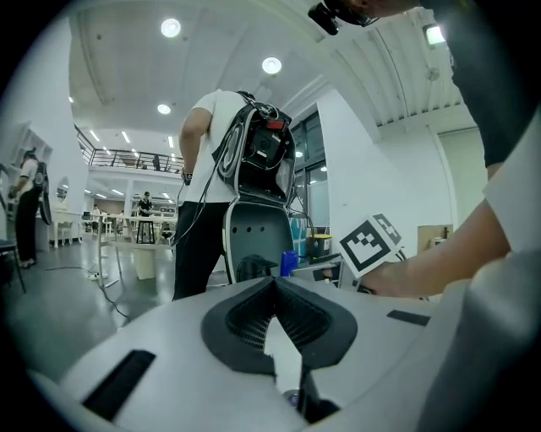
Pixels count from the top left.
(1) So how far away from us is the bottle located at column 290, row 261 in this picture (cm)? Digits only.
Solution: 29.5
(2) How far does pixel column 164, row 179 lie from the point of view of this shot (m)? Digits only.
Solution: 4.202
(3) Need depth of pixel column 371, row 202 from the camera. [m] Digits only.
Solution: 2.021
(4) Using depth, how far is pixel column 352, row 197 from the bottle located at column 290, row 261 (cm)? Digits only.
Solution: 261.6
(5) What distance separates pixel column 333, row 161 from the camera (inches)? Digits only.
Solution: 103.7
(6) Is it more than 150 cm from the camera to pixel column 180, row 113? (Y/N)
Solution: Y
